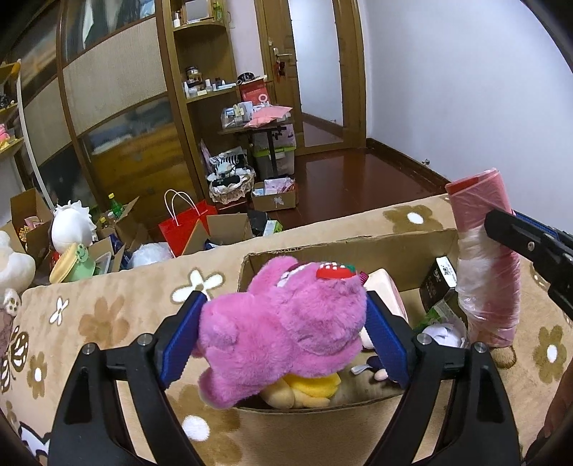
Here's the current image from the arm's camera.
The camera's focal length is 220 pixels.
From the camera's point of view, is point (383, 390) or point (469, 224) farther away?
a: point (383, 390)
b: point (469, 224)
a
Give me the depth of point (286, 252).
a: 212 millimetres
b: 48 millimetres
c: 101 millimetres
a
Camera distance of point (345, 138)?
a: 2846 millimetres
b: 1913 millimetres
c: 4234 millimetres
b
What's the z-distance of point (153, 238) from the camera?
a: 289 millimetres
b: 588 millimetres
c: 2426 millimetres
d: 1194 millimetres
d
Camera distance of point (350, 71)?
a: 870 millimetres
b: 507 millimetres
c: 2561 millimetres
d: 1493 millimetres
d
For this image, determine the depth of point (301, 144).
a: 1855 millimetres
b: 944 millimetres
a
